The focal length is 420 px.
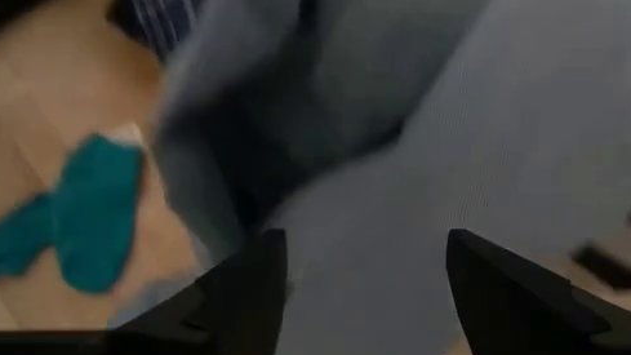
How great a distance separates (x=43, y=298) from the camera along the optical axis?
40.8cm

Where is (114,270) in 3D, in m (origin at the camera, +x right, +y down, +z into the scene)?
(-0.193, 0.089, 0.405)

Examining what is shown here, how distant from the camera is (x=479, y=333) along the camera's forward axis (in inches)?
3.44

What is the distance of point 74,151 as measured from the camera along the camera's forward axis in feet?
1.532

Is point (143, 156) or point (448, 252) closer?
point (448, 252)

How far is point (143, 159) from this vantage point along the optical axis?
45.8 centimetres

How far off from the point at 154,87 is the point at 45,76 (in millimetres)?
151

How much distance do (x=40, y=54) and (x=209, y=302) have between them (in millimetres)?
615

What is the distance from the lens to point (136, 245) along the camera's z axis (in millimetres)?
421

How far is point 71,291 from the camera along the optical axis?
40.8cm

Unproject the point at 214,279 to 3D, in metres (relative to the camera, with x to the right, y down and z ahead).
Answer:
(-0.018, 0.018, 0.075)

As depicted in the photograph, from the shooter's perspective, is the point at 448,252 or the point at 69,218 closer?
the point at 448,252

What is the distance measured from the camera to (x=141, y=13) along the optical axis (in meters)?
0.464

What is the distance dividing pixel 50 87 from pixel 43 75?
2.5 cm

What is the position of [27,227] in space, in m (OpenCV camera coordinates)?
(-0.281, 0.049, 0.414)

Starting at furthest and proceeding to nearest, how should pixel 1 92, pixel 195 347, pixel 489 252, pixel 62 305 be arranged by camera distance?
1. pixel 1 92
2. pixel 62 305
3. pixel 489 252
4. pixel 195 347

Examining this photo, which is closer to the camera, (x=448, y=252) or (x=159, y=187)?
(x=448, y=252)

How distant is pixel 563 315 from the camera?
62 millimetres

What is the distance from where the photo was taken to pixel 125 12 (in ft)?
1.565

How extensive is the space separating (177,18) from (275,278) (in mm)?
430

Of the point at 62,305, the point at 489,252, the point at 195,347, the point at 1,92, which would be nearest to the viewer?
the point at 195,347

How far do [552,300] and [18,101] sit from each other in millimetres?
615
